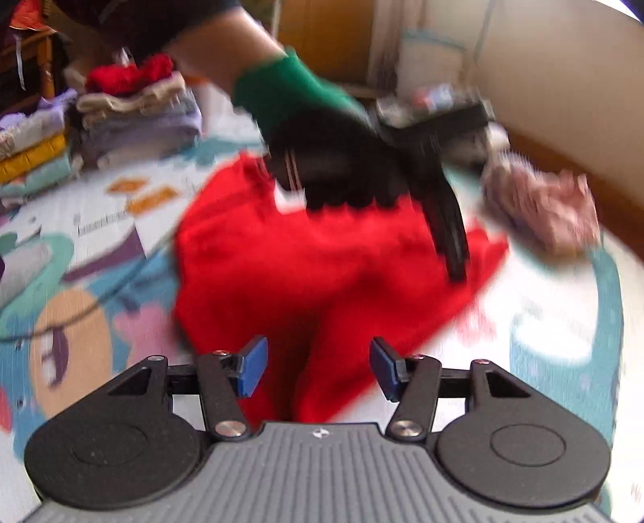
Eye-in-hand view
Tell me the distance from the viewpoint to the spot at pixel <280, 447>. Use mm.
about 51 mm

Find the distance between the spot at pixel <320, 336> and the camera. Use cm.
about 23.2 cm

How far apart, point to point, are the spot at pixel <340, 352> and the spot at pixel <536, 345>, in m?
about 0.223 m

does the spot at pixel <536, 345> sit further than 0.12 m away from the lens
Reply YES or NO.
YES

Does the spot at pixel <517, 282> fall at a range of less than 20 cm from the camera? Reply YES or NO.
NO

